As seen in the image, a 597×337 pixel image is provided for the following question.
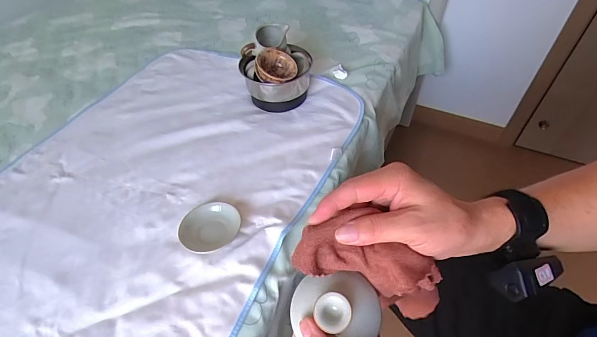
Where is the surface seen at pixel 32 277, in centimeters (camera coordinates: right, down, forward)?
(-40.1, 16.4, 51.8)

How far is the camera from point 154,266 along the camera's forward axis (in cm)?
52.6

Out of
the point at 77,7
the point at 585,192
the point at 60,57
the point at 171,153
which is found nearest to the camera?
the point at 585,192

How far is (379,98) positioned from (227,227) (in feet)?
1.644

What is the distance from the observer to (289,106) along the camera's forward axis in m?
0.779

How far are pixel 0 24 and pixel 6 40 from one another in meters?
0.096

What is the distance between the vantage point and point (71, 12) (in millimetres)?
1098

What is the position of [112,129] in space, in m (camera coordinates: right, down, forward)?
(-0.404, -0.084, 0.745)

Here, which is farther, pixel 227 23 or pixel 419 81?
pixel 419 81

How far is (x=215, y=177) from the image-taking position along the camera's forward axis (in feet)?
2.125

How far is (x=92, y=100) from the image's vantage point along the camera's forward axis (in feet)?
2.697

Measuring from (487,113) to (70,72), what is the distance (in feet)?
4.917

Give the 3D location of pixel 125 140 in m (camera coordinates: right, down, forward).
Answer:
(-0.364, -0.060, 0.722)

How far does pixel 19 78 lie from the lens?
87.5 centimetres

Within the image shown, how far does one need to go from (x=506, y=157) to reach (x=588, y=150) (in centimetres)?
26.6

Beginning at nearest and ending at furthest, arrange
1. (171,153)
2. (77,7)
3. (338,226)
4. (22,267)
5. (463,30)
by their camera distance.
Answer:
(338,226)
(22,267)
(171,153)
(77,7)
(463,30)

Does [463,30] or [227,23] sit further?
[463,30]

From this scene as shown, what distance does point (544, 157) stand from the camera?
1418 mm

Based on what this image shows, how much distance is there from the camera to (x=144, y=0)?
1.139m

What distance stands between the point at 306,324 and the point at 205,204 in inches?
13.64

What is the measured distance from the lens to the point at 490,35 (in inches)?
50.36

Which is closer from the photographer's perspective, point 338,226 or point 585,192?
point 338,226

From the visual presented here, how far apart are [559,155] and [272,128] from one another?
1251mm
